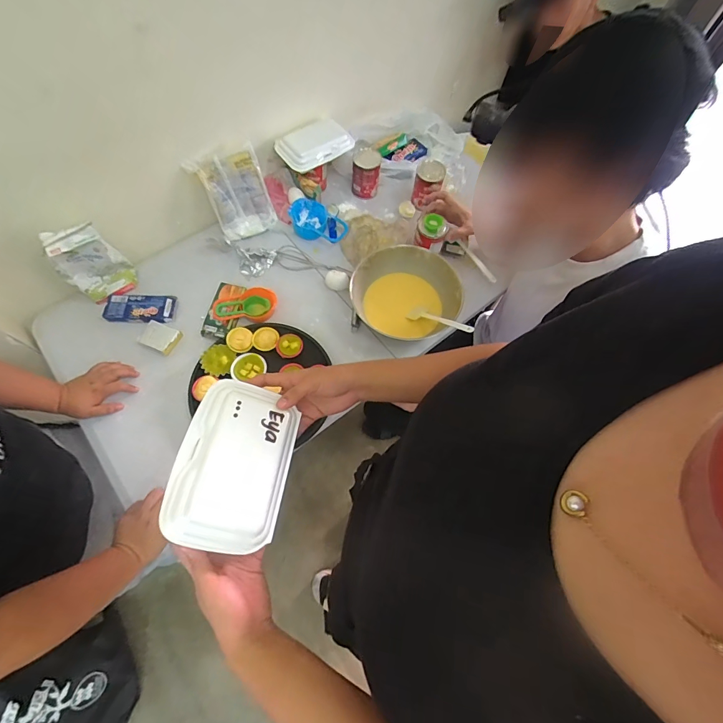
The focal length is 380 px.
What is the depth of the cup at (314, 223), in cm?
94.4
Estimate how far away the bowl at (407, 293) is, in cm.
84.1
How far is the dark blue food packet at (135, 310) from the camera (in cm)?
82.9
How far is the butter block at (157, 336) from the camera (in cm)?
81.6
